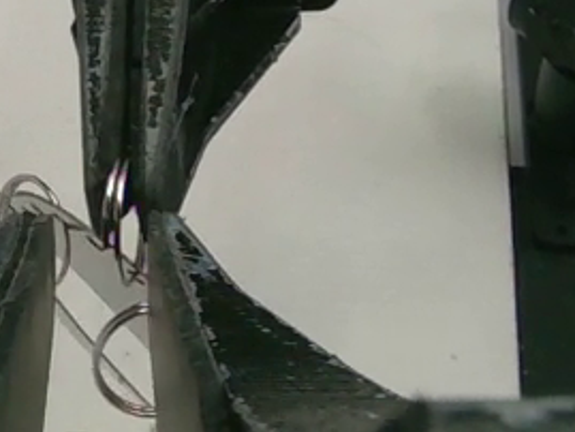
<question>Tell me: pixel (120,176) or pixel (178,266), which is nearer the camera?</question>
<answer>Pixel (178,266)</answer>
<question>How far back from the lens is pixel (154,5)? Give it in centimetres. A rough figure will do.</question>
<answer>About 15 cm</answer>
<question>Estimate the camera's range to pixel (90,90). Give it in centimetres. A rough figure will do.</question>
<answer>About 15 cm</answer>
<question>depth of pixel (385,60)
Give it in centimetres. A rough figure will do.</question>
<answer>About 68 cm</answer>
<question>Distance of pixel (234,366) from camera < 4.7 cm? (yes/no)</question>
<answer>No</answer>
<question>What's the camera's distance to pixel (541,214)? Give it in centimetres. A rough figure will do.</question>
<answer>About 59 cm</answer>
